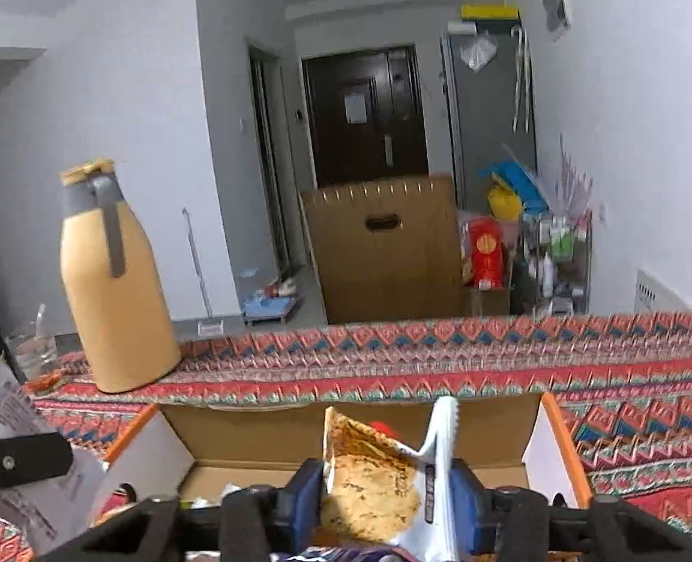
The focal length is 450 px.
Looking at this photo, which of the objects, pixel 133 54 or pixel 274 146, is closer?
pixel 133 54

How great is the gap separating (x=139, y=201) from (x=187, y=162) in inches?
17.68

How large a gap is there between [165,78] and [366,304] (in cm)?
230.7

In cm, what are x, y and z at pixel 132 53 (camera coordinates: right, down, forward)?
(-142.9, -159.1, 247.8)

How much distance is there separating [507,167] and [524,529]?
105.45 inches

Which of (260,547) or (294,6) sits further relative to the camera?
(294,6)

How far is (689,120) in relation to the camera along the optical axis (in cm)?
86.5

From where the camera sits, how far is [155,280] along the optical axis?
1.927 feet

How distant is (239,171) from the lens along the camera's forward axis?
304.2 centimetres

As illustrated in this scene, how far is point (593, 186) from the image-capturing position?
1.701 metres

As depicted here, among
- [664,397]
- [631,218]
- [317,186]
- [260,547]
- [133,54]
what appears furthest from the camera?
[317,186]

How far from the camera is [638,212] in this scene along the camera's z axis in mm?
1270

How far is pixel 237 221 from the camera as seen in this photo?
117.58 inches

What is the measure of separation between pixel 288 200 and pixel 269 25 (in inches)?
68.55

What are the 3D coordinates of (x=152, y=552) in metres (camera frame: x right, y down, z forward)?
(-0.035, 0.045, 0.062)

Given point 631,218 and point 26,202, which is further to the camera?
point 26,202

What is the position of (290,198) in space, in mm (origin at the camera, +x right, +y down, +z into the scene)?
(-518, -770, 4092)

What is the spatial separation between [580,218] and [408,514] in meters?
2.018

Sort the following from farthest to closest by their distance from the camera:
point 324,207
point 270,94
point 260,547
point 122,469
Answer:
point 270,94 > point 324,207 > point 122,469 > point 260,547

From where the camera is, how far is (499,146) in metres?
2.751

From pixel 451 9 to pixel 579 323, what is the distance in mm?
4565

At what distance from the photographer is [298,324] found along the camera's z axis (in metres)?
2.799

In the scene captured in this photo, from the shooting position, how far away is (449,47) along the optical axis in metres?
2.625
